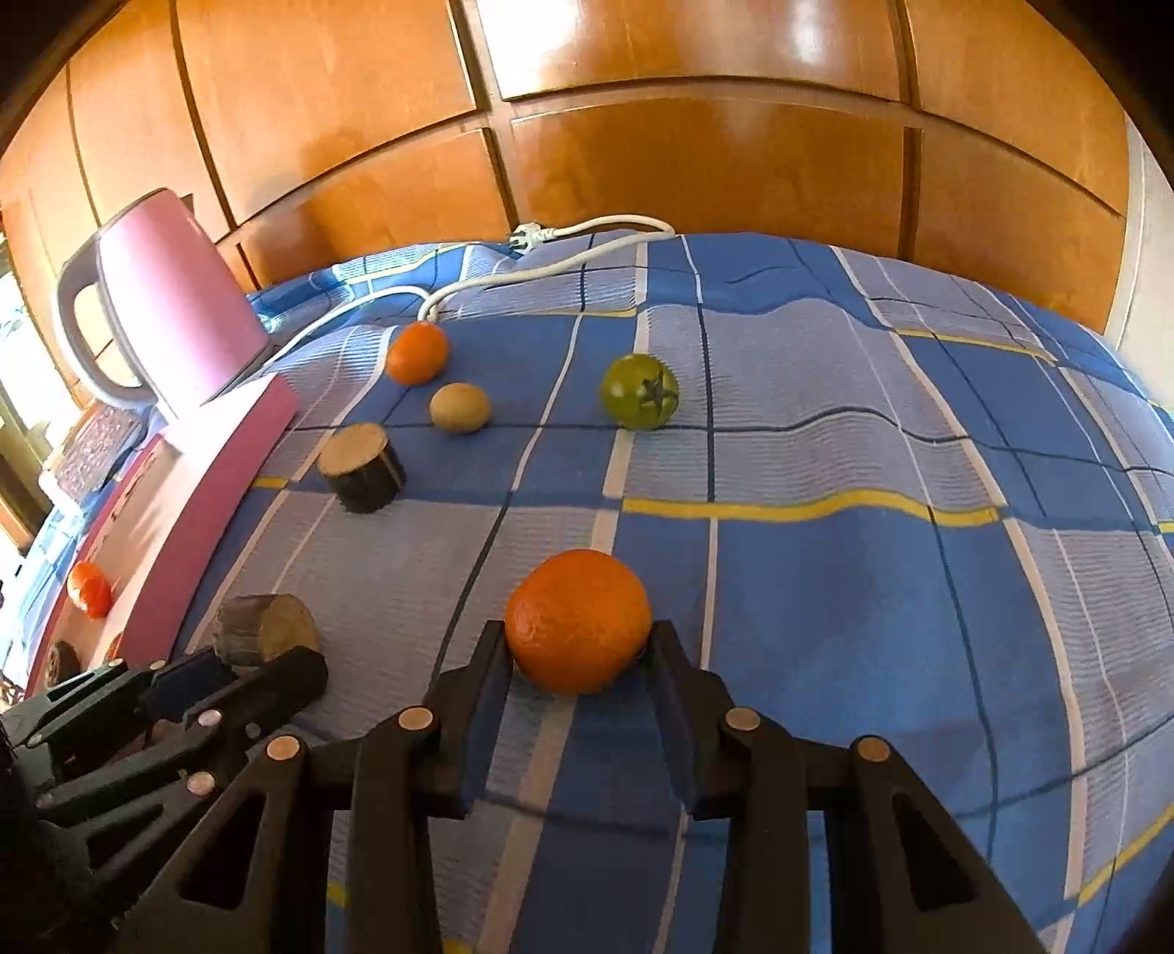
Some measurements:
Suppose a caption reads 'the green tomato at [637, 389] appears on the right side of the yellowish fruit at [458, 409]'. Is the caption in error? No.
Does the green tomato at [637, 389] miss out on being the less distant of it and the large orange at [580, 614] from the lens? Yes.
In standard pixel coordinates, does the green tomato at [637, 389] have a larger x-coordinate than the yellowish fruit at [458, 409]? Yes.
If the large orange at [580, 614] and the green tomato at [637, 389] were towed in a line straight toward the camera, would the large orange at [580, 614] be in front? Yes.
